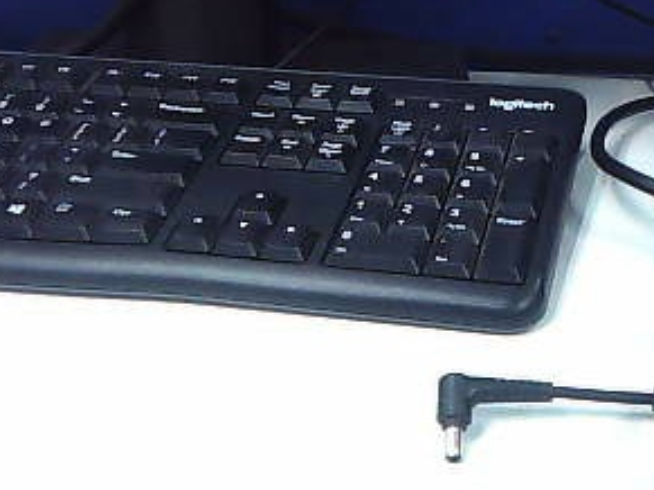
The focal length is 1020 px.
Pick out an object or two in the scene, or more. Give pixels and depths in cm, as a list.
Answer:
- loose power plug [486, 396]: 32.8 cm
- keyboard [126, 169]: 45.0 cm

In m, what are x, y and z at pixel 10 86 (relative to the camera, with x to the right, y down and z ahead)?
(-0.151, -0.075, 0.517)

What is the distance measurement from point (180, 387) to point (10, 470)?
61mm

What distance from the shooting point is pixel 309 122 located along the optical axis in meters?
0.467

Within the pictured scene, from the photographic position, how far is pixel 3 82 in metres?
0.522

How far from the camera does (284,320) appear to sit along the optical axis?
393mm

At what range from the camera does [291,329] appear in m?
0.388

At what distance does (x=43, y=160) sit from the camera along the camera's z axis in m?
0.459

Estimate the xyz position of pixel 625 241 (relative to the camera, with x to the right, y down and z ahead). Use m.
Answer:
(0.126, -0.002, 0.422)

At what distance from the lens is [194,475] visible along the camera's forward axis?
325 mm

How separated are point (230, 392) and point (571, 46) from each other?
0.349m

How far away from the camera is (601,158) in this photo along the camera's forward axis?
0.457 meters

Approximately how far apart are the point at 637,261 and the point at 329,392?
14.4 cm

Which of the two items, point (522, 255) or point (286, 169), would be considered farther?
point (286, 169)

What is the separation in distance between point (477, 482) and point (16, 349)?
18.2cm

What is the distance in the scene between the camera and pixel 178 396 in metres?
0.360

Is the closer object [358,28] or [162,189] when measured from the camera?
[162,189]

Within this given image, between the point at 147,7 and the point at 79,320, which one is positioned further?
the point at 147,7
